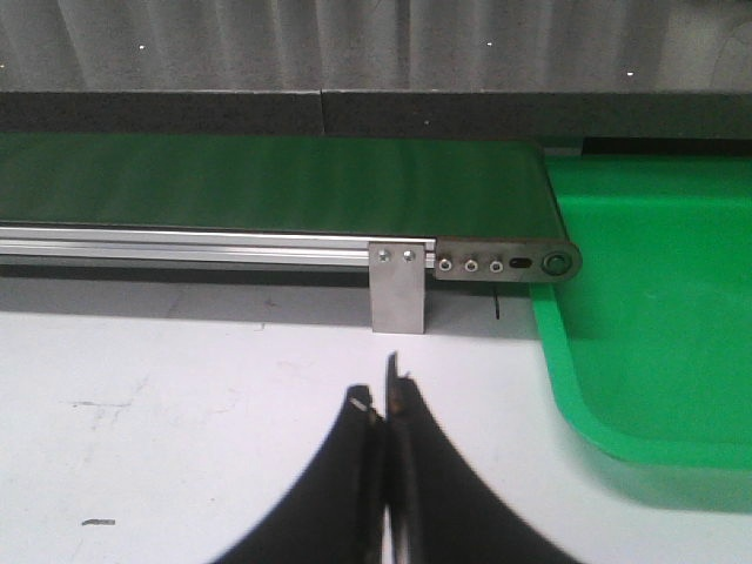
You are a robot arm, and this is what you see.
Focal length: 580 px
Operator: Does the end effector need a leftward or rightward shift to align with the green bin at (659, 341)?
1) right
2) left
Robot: 1
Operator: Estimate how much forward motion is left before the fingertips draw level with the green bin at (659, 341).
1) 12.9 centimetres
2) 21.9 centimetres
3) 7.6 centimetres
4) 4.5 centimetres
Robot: 2
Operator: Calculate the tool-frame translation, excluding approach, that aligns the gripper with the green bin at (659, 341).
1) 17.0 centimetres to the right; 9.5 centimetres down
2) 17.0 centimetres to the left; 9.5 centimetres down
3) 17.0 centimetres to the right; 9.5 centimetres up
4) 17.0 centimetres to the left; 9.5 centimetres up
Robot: 1
